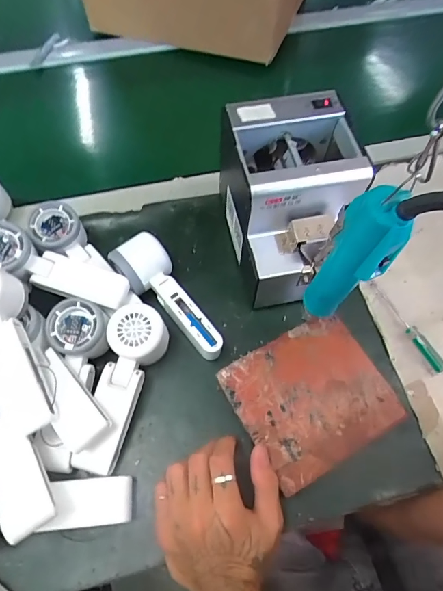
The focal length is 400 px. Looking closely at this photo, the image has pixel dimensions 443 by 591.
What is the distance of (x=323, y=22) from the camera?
77.0 centimetres

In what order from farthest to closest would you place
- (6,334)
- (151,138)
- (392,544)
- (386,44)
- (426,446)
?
(151,138) > (386,44) > (392,544) > (426,446) > (6,334)

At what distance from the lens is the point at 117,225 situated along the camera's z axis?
1.680ft

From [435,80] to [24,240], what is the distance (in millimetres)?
1081

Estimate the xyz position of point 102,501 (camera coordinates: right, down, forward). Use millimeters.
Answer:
(-109, 189, 364)

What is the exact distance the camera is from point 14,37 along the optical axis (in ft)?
2.981

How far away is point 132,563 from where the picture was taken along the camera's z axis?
1.182 feet

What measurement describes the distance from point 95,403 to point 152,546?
14.3 centimetres

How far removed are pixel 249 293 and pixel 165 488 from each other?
23.8 cm

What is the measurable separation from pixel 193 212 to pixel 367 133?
2.899 feet

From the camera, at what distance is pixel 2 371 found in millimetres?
364

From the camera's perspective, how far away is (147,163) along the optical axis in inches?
41.45

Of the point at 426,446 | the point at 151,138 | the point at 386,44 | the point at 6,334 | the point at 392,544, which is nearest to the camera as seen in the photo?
the point at 6,334

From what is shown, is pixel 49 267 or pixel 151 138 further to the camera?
pixel 151 138

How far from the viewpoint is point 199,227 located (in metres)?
0.521

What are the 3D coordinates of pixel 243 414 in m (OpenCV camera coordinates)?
(0.021, 0.115, 0.382)

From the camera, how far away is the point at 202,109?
84.4 cm

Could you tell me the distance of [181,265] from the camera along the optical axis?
1.634ft

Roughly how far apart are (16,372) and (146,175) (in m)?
0.836

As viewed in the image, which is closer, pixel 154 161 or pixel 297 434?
pixel 297 434

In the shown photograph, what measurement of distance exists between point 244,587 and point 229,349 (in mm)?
220

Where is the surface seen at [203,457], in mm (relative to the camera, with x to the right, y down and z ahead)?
(-16, 142, 348)

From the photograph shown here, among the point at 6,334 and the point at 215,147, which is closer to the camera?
the point at 6,334
